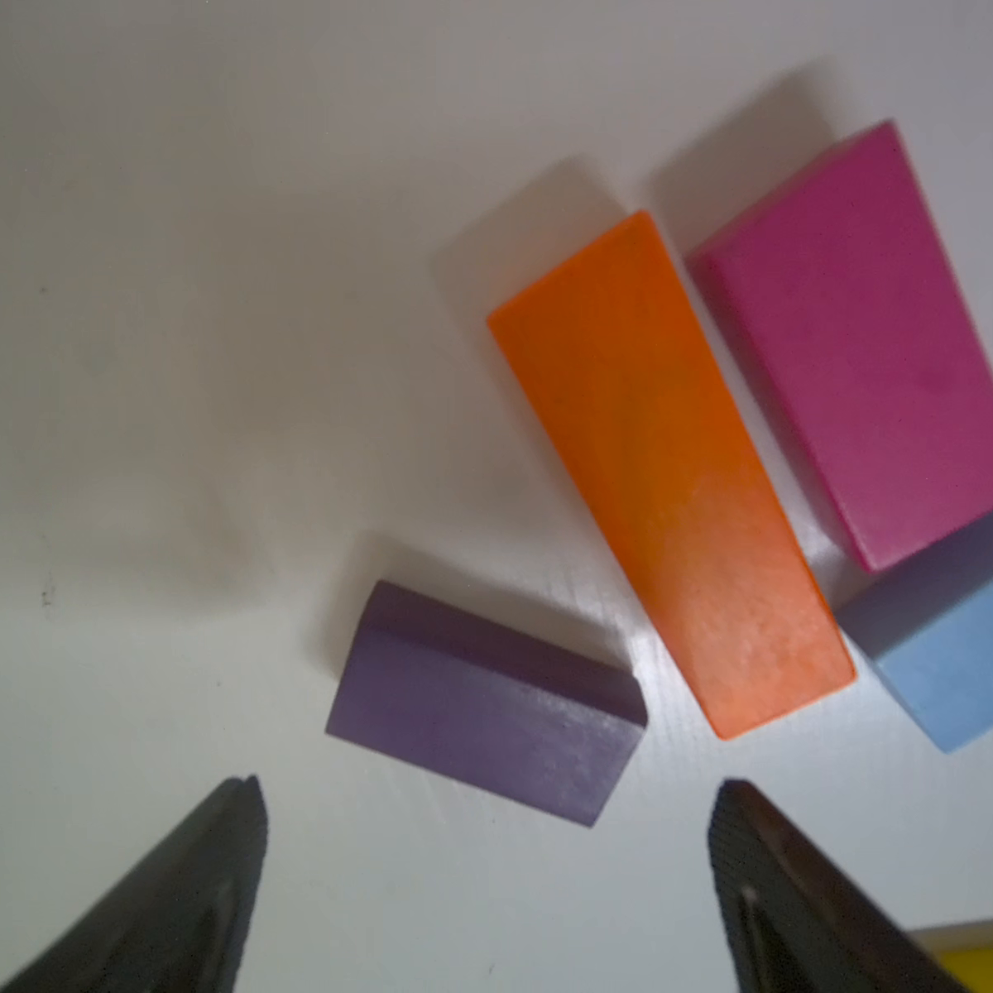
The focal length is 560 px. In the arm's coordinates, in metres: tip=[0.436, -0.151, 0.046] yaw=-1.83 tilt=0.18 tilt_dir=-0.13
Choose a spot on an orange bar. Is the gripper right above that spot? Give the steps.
Orange bar: at (602, 339)
Spot straight below the gripper: (490, 737)
Offset right in the image: about 0.018 m
Offset up in the image: about 0.072 m
Image right, in the arm's axes = (cos(yaw), sin(yaw)) = (cos(-1.83), sin(-1.83)) = (-0.256, -0.967)
Image up, in the arm's axes = (-sin(yaw), cos(yaw)) = (0.967, -0.256)
Move = offset right * image right + offset up * image up = 0.018 * (-0.256, -0.967) + 0.072 * (0.967, -0.256) = (0.065, -0.036) m
Target = tip + move = (0.436, -0.151) + (0.065, -0.036) = (0.501, -0.187) m
Distance to move = sqrt(0.065^2 + (-0.036)^2) = 0.074 m
Lined up (within 0.02 m)? 0.074 >= 0.02, so no
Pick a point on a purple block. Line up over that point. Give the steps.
Purple block: at (458, 694)
Spot straight below the gripper: (490, 737)
Offset right in the image: about -0.005 m
Offset up in the image: about 0.009 m
Image right, in the arm's axes = (cos(yaw), sin(yaw)) = (cos(-1.83), sin(-1.83)) = (-0.256, -0.967)
Image up, in the arm's axes = (-sin(yaw), cos(yaw)) = (0.967, -0.256)
Move = offset right * image right + offset up * image up = -0.005 * (-0.256, -0.967) + 0.009 * (0.967, -0.256) = (0.010, 0.003) m
Target = tip + move = (0.436, -0.151) + (0.010, 0.003) = (0.446, -0.148) m
Distance to move = sqrt(0.010^2 + 0.003^2) = 0.010 m
Lined up to begin with (within 0.02 m)? 0.010 < 0.02, so yes
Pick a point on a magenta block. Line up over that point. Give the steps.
Magenta block: at (828, 284)
Spot straight below the gripper: (490, 737)
Offset right in the image: about 0.050 m
Offset up in the image: about 0.080 m
Image right, in the arm's axes = (cos(yaw), sin(yaw)) = (cos(-1.83), sin(-1.83)) = (-0.256, -0.967)
Image up, in the arm's axes = (-sin(yaw), cos(yaw)) = (0.967, -0.256)
Move = offset right * image right + offset up * image up = 0.050 * (-0.256, -0.967) + 0.080 * (0.967, -0.256) = (0.065, -0.069) m
Target = tip + move = (0.436, -0.151) + (0.065, -0.069) = (0.501, -0.220) m
Distance to move = sqrt(0.065^2 + (-0.069)^2) = 0.095 m
Lined up to begin with (within 0.02 m)? 0.095 >= 0.02, so no
